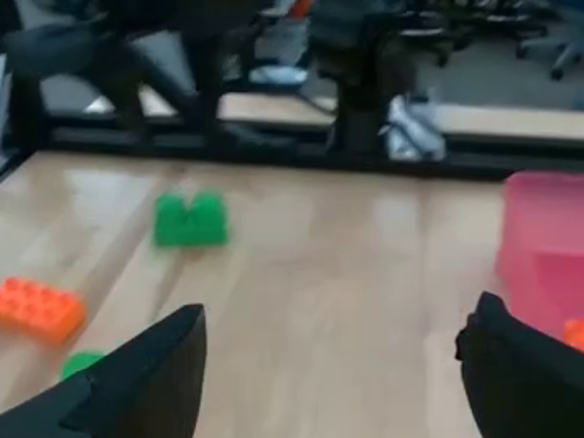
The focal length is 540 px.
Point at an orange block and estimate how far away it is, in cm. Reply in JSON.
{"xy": [28, 307], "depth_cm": 35.6}
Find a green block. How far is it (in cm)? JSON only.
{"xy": [188, 228], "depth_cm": 42.8}
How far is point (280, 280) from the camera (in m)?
0.40
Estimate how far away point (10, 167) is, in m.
0.56
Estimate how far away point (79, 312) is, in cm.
36.3
